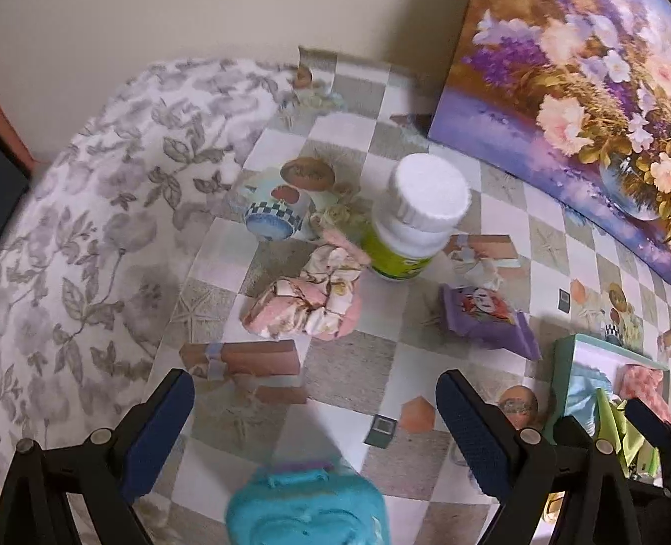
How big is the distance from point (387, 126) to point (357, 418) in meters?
0.31

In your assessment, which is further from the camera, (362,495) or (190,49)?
(190,49)

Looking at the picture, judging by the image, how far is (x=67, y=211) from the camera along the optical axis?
24.8cm

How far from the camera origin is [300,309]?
0.693 feet

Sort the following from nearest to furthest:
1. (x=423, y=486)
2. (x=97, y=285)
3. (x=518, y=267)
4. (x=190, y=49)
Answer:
(x=423, y=486) < (x=97, y=285) < (x=518, y=267) < (x=190, y=49)

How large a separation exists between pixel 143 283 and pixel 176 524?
211 millimetres

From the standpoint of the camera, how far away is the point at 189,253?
0.24 metres

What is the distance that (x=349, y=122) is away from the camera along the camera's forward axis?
0.32m

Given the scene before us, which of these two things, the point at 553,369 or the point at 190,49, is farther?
the point at 190,49

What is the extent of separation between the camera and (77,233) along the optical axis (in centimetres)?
23.9

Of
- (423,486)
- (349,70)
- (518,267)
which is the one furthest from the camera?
(349,70)

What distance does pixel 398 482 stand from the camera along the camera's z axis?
0.19m

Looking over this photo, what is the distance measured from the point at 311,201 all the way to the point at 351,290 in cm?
10.3

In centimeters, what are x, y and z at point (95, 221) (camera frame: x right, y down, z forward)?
(-25.3, -5.9, 24.7)

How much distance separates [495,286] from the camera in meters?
0.26

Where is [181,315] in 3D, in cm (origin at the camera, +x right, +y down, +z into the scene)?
(-12.5, 3.4, 22.4)

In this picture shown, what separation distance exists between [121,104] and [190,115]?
15.0cm

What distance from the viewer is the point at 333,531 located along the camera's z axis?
0.11m

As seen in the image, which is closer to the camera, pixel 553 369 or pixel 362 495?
pixel 362 495

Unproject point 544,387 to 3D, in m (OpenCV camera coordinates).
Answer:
(0.205, 0.107, 0.230)

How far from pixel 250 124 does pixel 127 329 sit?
0.832 ft

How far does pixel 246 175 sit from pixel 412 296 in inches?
7.57

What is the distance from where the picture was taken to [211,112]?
1.036ft
